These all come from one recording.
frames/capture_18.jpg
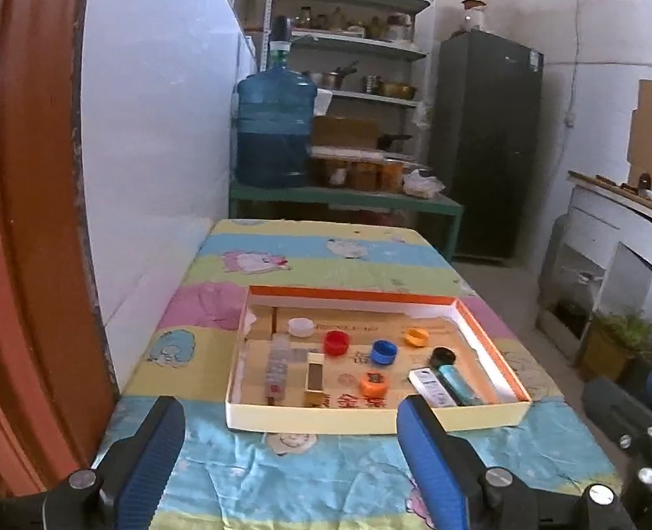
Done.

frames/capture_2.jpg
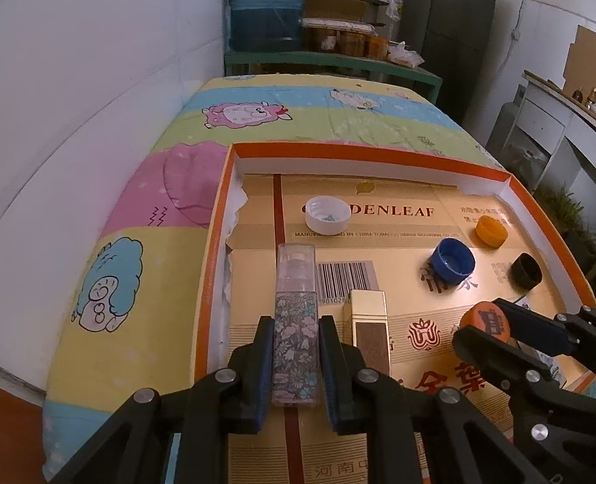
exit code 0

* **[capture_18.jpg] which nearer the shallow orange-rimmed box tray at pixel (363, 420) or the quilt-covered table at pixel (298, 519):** The quilt-covered table.
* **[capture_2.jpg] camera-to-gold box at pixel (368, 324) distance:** 11.7 cm.
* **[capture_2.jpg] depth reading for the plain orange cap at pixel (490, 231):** 18.7 cm.
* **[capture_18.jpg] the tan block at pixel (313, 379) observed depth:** 35.5 cm.
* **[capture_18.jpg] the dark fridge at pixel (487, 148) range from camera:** 212.5 cm.
